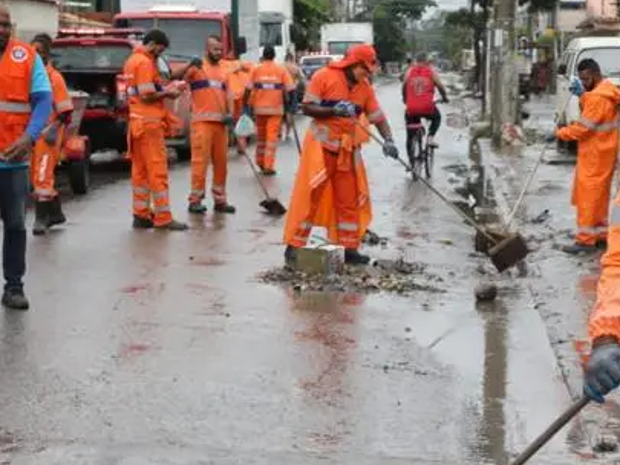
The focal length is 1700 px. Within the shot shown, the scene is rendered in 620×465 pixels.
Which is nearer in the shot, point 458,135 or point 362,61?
point 362,61

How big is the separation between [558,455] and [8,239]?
4952mm

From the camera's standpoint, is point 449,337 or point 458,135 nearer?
point 449,337

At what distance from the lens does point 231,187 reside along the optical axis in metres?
22.1

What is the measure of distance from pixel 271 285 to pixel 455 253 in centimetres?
325

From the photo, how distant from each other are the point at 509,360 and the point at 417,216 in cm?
889

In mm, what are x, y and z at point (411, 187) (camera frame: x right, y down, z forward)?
(1351, -604, 22771)

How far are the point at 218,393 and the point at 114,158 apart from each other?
750 inches

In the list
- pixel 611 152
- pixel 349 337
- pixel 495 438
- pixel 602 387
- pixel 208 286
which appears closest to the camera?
pixel 602 387

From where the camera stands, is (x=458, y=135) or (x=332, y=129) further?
(x=458, y=135)

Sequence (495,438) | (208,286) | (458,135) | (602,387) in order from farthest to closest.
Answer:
(458,135)
(208,286)
(495,438)
(602,387)

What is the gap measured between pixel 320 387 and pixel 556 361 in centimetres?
173

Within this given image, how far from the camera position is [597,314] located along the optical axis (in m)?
4.48

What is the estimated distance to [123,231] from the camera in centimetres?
1622

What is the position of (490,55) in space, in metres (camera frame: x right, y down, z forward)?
(3.46, -3.38, 32.65)

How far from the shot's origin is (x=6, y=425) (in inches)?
309

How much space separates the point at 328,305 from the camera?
1167cm

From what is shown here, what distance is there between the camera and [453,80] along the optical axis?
79.8 metres

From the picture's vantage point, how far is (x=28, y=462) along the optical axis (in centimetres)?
721

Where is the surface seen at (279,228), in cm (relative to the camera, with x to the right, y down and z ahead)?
(-30, -4, 1674)

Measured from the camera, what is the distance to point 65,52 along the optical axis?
24.2 m

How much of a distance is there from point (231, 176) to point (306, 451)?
16.5 m

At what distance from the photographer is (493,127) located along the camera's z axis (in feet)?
106
